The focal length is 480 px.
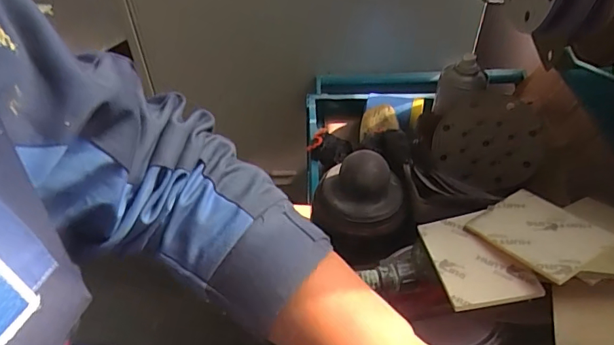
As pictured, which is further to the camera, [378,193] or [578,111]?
[578,111]

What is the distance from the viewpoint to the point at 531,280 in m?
0.395

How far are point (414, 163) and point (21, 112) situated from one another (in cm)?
46.2

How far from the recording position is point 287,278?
0.295 metres

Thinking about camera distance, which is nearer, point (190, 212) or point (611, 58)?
point (190, 212)

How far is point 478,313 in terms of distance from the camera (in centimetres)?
44.3

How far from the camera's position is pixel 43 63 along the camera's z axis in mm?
240

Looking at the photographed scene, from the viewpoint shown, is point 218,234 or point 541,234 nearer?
point 218,234

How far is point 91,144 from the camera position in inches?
10.14

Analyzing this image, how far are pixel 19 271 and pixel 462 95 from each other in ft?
1.798

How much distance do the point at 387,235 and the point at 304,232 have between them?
0.836 feet

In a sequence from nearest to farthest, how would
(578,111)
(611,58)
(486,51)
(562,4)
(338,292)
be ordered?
1. (338,292)
2. (562,4)
3. (611,58)
4. (578,111)
5. (486,51)

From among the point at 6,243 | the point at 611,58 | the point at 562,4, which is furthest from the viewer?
the point at 611,58

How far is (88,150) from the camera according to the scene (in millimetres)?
258

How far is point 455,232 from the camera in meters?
0.450

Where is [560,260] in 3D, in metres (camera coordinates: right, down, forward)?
(0.202, 0.070, 0.381)

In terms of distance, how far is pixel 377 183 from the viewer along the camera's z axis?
0.548 m

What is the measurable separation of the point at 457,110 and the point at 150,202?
0.444 meters

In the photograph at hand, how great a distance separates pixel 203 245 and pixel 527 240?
276 millimetres

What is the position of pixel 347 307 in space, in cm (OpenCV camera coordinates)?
(2.4, 8.1, 28.7)

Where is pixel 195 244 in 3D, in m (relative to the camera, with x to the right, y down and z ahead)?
(-0.072, 0.047, 0.311)

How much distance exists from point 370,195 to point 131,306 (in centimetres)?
70.8

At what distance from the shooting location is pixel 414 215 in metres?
0.536
